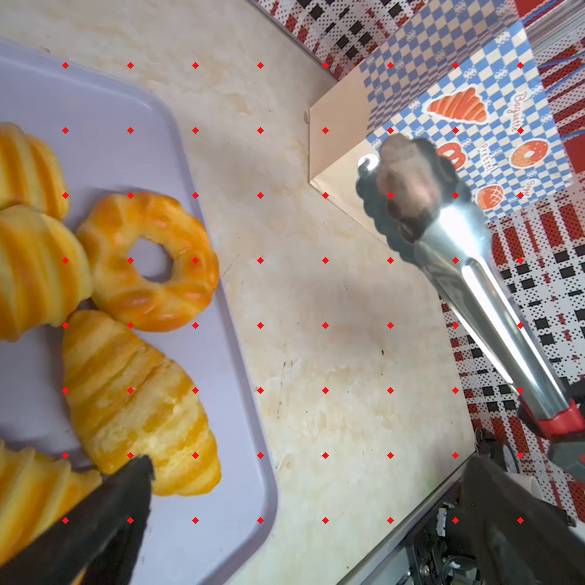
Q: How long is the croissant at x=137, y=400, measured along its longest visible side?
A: roughly 4.6 in
